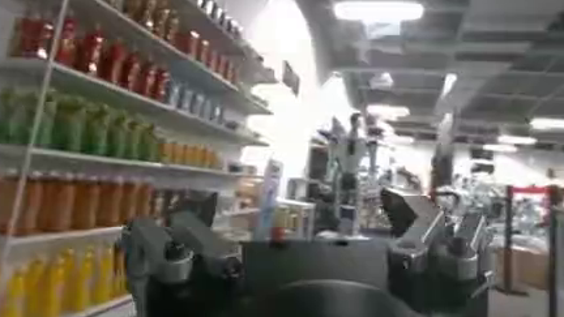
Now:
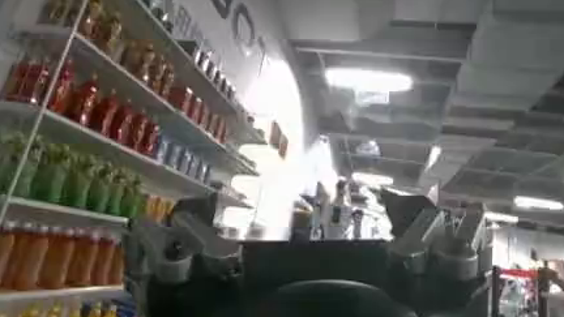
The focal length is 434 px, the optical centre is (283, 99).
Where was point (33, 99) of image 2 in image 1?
[40, 53]
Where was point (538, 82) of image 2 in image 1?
[555, 0]
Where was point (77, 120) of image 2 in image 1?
[87, 71]
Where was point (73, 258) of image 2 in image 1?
[100, 202]
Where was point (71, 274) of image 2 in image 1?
[100, 216]
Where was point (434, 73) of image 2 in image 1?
out of view
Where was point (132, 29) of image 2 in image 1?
out of view
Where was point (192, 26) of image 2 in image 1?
out of view
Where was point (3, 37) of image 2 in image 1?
out of view
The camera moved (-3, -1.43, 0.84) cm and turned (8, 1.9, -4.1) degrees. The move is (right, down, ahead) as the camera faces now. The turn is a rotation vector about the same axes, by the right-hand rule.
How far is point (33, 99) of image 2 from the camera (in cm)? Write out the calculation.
Match in image 1: (40, 53)
Lens distortion: small
Without the rotation = (40, 53) rotated by (-8, -1.9, 4.1) degrees = (25, 95)
Parallax in x = 25 - 33 = -8 px, too small to triangulate
Depth by eye ≈ 143.9 cm
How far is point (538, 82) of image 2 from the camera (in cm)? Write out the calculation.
Match in image 1: (555, 0)
Lens distortion: small
Without the rotation = (555, 0) rotated by (-8, -1.9, 4.1) degrees = (535, 82)
Parallax in x = 535 - 538 = -3 px, too small to triangulate
Depth by eye ≈ 594.2 cm
